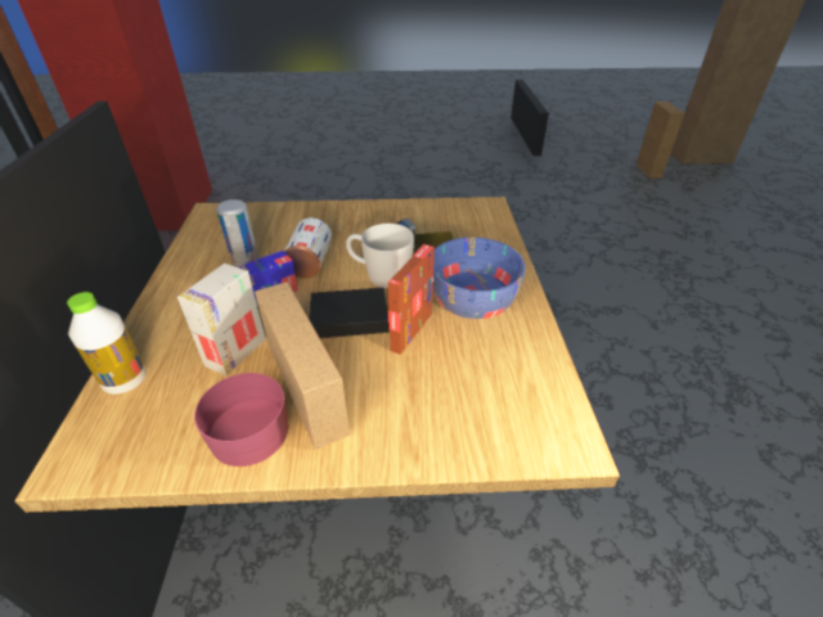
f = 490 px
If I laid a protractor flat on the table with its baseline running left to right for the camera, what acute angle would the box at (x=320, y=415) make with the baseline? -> 62°.
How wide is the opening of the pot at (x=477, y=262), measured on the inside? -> 160 mm.
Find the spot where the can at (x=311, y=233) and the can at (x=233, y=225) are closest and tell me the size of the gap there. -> 60 mm.
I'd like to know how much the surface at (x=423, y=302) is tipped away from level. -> 90°.
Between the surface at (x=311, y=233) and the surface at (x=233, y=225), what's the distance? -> 141 mm.
